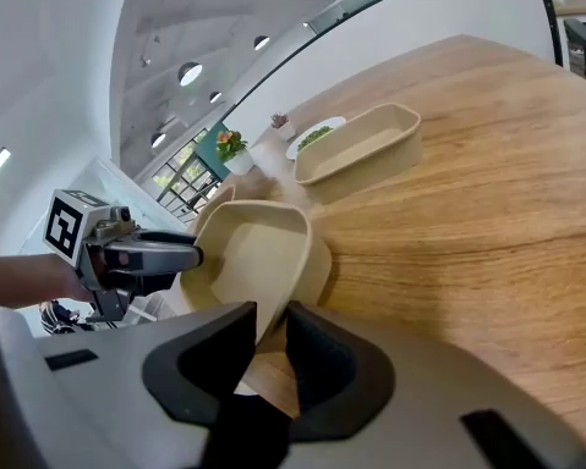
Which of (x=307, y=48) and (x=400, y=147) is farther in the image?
(x=307, y=48)

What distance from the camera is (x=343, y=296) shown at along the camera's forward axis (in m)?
0.153

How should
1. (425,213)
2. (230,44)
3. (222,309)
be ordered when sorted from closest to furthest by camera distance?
1. (222,309)
2. (425,213)
3. (230,44)

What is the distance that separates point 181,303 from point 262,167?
395 millimetres

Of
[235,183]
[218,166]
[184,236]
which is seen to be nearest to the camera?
[184,236]

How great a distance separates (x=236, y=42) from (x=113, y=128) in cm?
455.4

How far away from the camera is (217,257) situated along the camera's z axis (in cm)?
21.5

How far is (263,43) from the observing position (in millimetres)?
3654

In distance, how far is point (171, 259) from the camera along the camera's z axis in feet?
0.547

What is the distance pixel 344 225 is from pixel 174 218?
157.86 inches

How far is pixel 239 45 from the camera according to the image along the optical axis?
11.820 ft

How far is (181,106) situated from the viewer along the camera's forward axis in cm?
438.8

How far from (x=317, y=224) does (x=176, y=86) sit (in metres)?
6.110

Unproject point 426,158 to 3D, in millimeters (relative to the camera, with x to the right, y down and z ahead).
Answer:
(156, -83, 179)

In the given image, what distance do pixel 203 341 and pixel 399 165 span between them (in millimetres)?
229

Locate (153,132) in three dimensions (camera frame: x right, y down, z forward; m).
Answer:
(-4.233, -3.034, 4.159)

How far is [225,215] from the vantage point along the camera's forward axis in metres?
0.211

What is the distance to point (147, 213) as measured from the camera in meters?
3.107

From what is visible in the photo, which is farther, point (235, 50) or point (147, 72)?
point (235, 50)

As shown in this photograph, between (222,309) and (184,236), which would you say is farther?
(184,236)

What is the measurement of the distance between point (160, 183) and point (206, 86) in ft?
12.128

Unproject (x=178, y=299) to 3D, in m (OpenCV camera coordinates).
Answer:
(-0.215, 0.130, 0.308)

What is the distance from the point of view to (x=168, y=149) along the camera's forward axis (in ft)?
15.909
